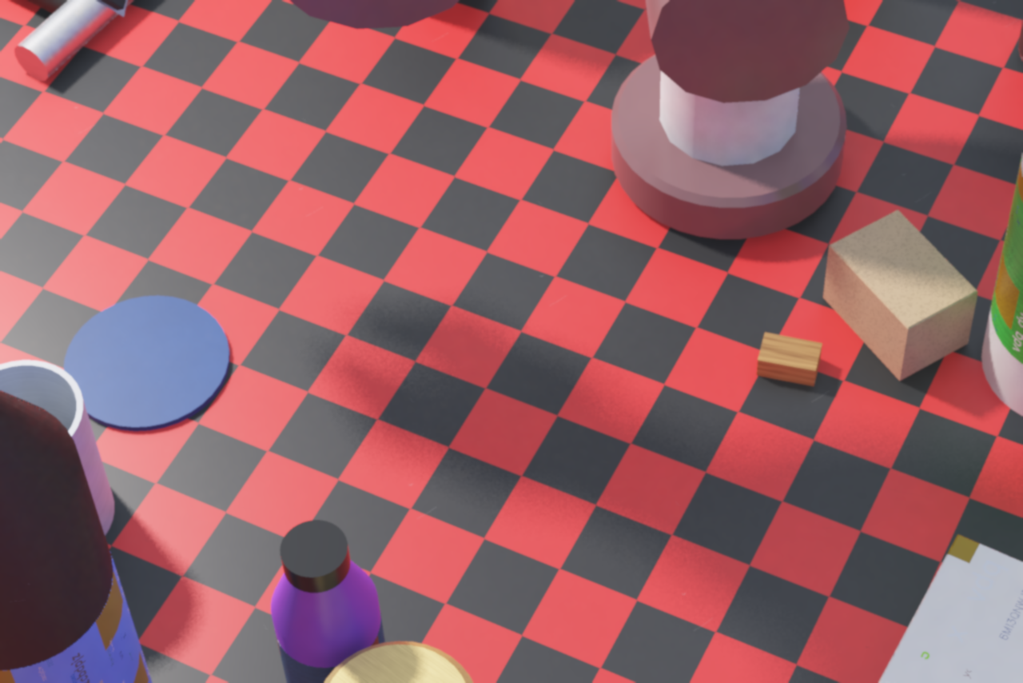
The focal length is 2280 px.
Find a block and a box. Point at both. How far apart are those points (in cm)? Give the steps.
Block: pixel (789, 359), depth ≈ 123.5 cm
Box: pixel (899, 294), depth ≈ 121.8 cm
Gap in the image plane ≈ 6.6 cm
Depth gap = 123.5 − 121.8 = 1.7 cm
Straight-line distance = √(gap in the image plane² + depth gap²) = √(6.6² + 1.7²) = 6.8 cm
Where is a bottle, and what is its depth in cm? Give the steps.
Location: (322, 603)
Opposite edges: (271, 611), (375, 588)
Size in the image = √((375 − 271)² + (611 − 588)²) = 107 px
Physical size ≈ 4.8 cm
Distance = focal length × physical size / size in the image = 2280 × 4.8 / 107 = 102.3 cm
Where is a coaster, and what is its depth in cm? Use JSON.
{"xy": [148, 362], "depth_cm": 126.2}
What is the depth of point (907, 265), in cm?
123.0
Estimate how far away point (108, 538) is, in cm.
119.6
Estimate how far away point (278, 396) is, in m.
1.249
